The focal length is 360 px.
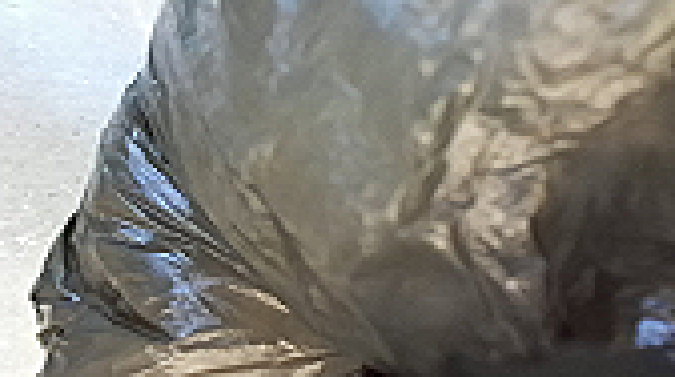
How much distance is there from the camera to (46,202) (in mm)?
397

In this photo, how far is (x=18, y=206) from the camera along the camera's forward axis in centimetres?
39.8

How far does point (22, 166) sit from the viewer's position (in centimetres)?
41.9

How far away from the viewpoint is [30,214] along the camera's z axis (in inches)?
15.45

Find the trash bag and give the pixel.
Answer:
(303, 202)

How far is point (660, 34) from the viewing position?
72mm

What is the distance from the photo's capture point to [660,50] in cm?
7.3

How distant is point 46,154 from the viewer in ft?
1.413

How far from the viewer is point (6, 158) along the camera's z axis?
413 mm
